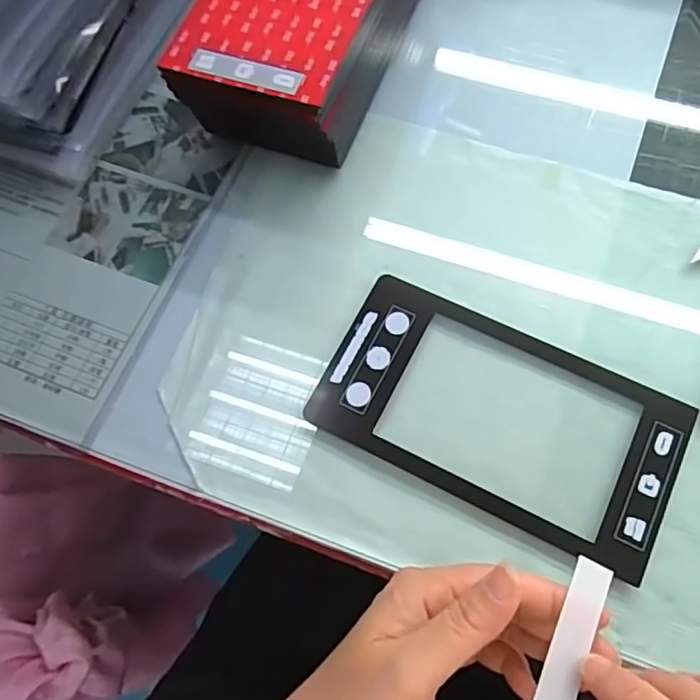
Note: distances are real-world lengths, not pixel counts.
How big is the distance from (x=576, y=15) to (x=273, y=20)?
330mm

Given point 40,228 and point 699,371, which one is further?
point 40,228

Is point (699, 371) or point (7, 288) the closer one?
point (699, 371)

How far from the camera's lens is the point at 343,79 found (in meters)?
0.342

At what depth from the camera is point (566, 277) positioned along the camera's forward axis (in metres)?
0.349

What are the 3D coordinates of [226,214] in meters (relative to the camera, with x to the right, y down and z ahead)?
(-0.079, -0.091, 0.400)

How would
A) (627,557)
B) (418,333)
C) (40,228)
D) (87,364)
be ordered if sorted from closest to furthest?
1. (627,557)
2. (418,333)
3. (87,364)
4. (40,228)

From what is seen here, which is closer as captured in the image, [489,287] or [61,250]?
[489,287]

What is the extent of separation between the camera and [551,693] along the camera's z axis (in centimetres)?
22.0

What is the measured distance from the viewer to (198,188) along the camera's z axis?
1.347 feet

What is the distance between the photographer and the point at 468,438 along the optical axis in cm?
32.5

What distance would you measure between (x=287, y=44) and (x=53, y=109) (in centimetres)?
16.3

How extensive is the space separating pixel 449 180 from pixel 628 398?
0.182 metres

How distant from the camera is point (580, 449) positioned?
12.19 inches

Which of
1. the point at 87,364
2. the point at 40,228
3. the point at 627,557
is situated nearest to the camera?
the point at 627,557

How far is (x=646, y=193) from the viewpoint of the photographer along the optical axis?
1.168 ft

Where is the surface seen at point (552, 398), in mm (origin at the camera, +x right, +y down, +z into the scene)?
(117, 27, 322)

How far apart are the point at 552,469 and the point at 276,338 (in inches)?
7.02

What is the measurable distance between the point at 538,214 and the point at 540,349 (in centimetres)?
9.6

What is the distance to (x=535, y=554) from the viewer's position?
0.297 m

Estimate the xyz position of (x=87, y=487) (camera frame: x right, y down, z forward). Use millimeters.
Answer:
(-242, 128, 605)

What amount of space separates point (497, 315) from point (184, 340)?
0.191 metres

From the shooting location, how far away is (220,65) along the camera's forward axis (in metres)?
0.339
